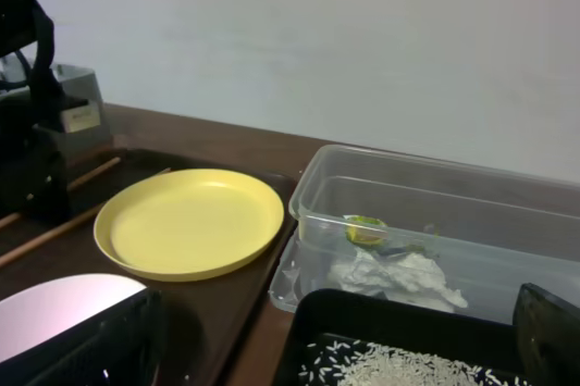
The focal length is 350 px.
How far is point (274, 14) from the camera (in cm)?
54.1
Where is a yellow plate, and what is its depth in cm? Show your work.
Position in the image: (185, 227)
Edge pixels: (95, 225), (280, 225)
Apparent span = 280 - 95 = 185 px
True span ~ 17.9 cm
Depth = focal length * true span / apparent span = 350 * 17.9 / 185 = 33.9 cm
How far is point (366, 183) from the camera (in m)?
0.361
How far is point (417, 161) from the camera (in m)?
0.348
